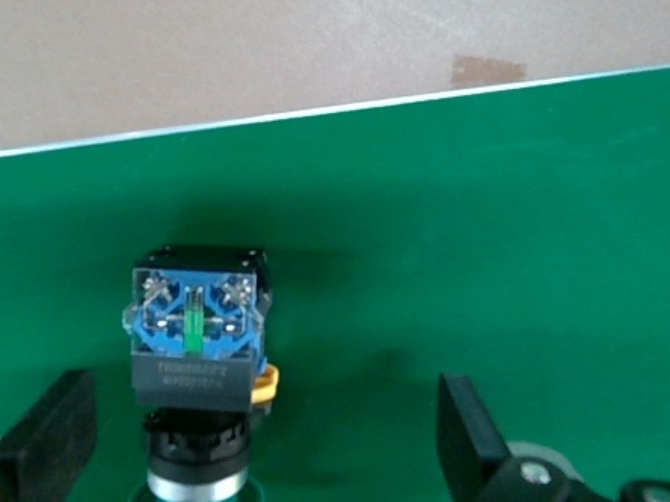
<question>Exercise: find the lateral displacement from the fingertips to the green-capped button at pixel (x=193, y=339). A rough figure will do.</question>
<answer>left: 20 mm</answer>
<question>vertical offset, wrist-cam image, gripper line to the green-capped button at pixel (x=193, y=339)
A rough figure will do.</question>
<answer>up: 18 mm</answer>
